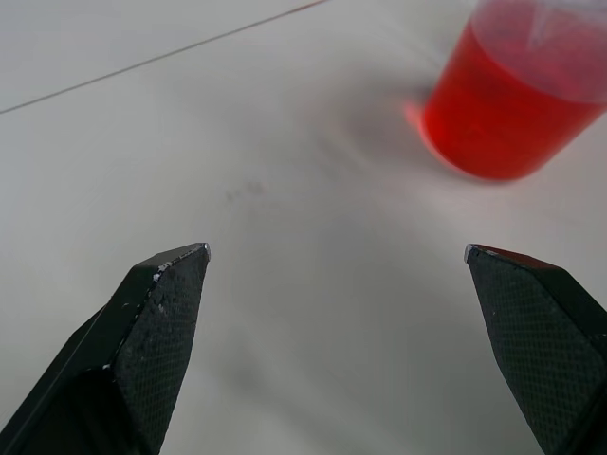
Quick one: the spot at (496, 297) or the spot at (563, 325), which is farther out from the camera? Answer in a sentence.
The spot at (496, 297), it's more distant.

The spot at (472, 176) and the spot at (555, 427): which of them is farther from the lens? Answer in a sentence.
My answer is the spot at (472, 176).

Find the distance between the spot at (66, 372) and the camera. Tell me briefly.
Roughly 5.5 cm from the viewpoint.

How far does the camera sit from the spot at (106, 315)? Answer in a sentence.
It's about 6.3 cm away.

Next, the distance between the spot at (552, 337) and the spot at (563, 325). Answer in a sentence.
That's roughly 0.4 cm.

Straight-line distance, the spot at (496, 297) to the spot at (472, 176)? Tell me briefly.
~16.7 cm

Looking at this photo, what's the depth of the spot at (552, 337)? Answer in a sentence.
I'd estimate 6.7 cm.

